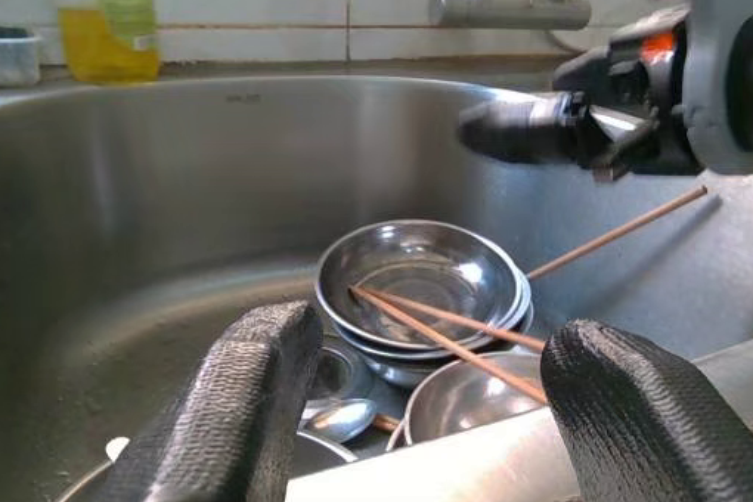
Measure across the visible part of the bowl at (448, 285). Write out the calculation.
Physical size ≈ 16.8 cm
Edge pixels: (316, 285), (521, 285)
Apparent size = 521 - 316 = 205 px
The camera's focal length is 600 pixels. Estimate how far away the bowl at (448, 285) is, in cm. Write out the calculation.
Depth = focal length * physical size / apparent size = 600 * 16.8 / 205 = 49.2 cm
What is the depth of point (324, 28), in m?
0.593
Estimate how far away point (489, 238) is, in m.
0.574
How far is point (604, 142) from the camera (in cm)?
24.4
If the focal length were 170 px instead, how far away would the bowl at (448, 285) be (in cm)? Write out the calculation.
Depth = focal length * physical size / apparent size = 170 * 16.8 / 205 = 13.9 cm
